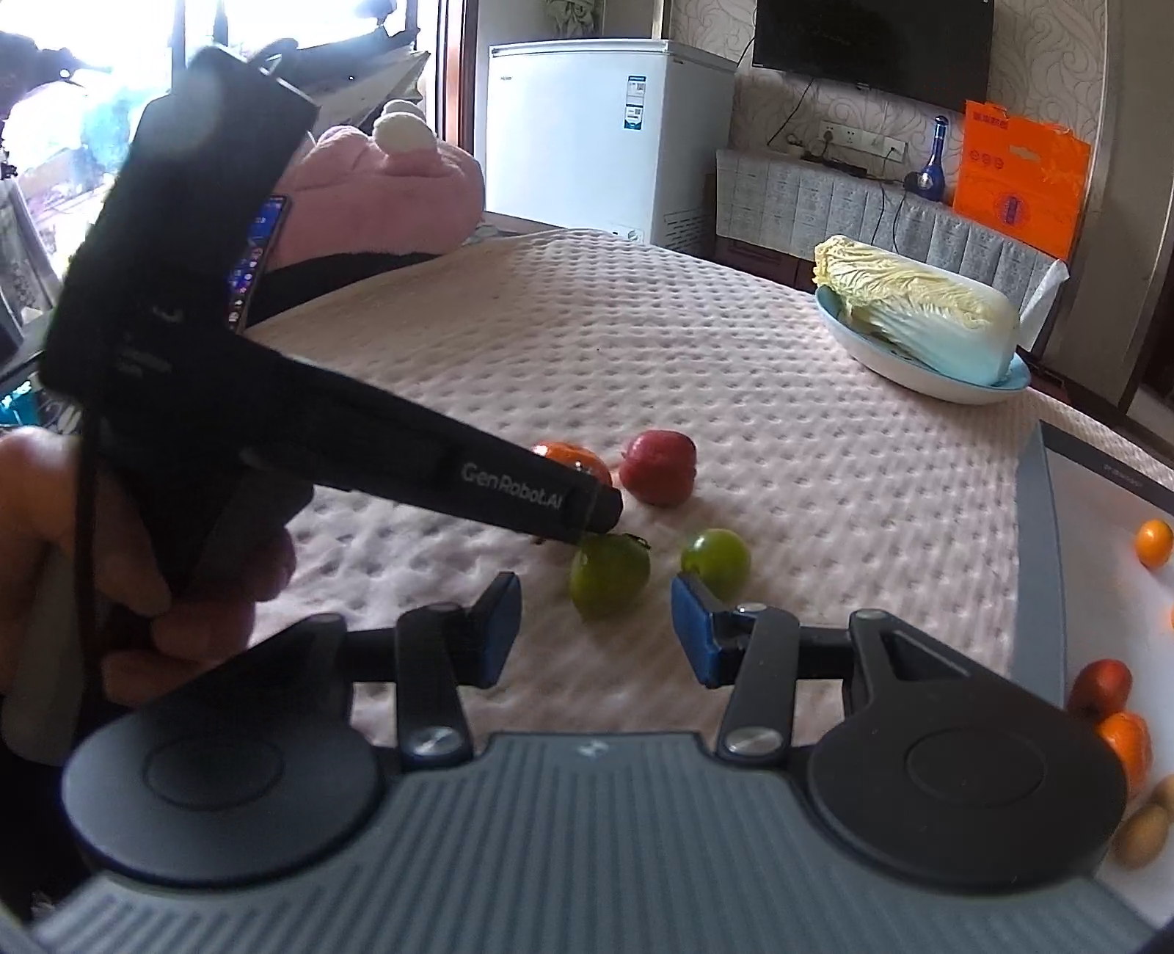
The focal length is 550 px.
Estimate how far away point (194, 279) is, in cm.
8.0
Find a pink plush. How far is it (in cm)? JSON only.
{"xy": [360, 197], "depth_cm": 41.7}
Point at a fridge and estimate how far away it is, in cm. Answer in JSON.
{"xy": [601, 133], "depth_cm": 164.5}
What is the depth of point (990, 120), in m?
1.010
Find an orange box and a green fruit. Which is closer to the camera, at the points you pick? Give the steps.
Orange box: pixel (1025, 207), depth ≈ 107.5 cm
Green fruit: pixel (613, 568), depth ≈ 18.4 cm
Depths: 18.4 < 107.5
Closer: green fruit
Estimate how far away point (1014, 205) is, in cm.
110.1
